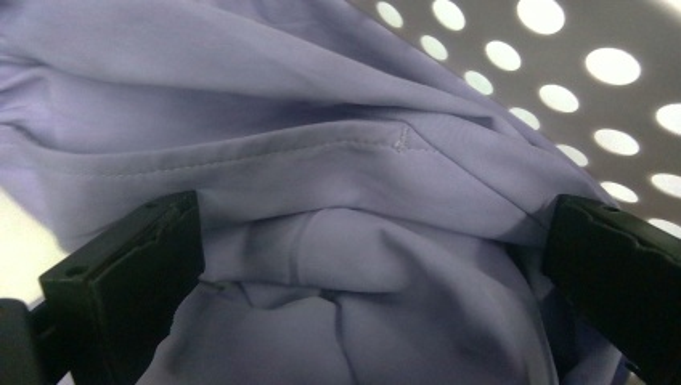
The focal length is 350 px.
Point (588, 295) from the lavender cloth at (338, 199), distance?
6.3 centimetres
Give an estimate of the distance between point (553, 316) and point (628, 162).
4.3 centimetres
camera to the lavender cloth at (338, 199) distance pls
9.8 centimetres
From where this photo was taken, how far away is point (553, 316)?
9.3 centimetres
Give the depth of point (479, 159) relative to the camera.
8.6 centimetres
Can you tell how far point (114, 246) is from the camera?
6.4 centimetres
